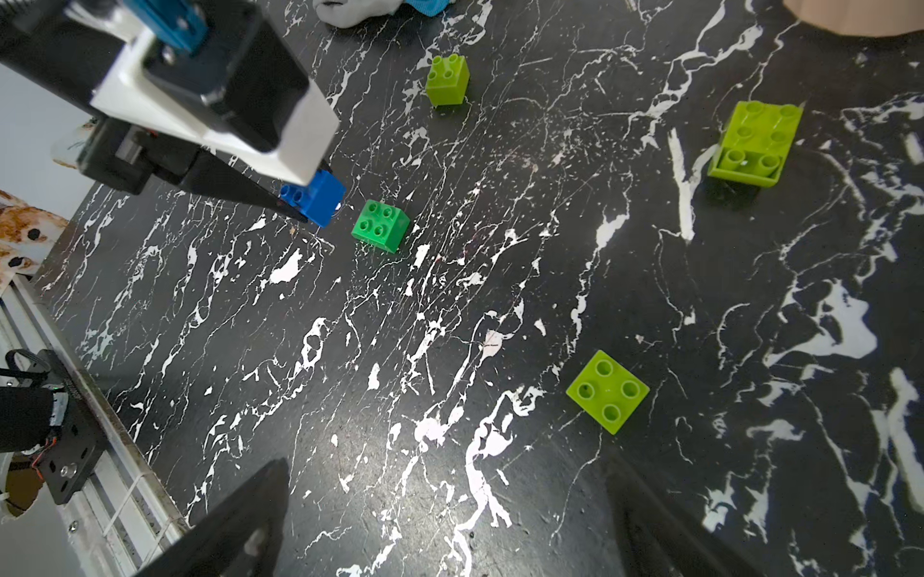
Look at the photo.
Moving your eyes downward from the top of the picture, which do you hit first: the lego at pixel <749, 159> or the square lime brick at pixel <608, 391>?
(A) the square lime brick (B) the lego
B
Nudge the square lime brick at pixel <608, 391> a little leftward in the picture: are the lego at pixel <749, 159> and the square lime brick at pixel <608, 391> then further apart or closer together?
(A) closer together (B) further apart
B
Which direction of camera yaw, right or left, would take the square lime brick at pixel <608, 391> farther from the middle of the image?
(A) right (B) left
B
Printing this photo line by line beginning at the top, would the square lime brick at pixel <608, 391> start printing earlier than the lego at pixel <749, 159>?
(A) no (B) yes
A
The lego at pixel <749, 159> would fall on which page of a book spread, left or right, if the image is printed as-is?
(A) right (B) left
A
